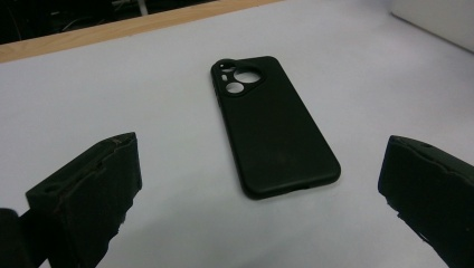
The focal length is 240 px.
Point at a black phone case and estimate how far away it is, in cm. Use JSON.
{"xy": [285, 160], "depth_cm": 18.6}
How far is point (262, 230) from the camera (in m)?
0.161
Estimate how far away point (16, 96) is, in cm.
24.3
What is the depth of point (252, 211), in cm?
16.9
